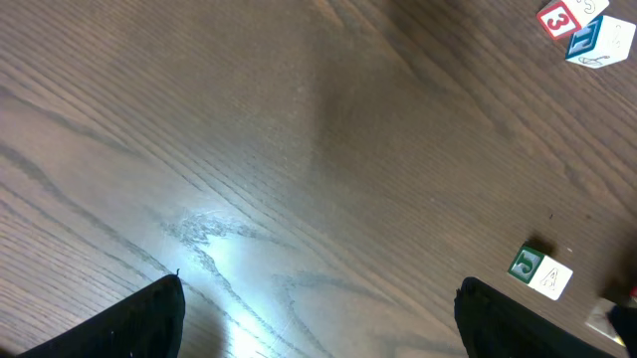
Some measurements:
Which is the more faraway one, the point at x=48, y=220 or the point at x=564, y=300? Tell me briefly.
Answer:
Farther: the point at x=564, y=300
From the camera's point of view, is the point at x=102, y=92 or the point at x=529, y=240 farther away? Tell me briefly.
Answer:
the point at x=529, y=240
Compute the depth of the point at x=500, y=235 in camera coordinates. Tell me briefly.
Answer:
Its depth is about 29.5 cm.
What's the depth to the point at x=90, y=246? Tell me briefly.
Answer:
The camera is 26.7 cm from the point at x=90, y=246.
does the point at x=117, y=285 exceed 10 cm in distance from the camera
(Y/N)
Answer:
Y
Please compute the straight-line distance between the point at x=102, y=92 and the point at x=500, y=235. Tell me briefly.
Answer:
About 36.4 cm, straight-line.
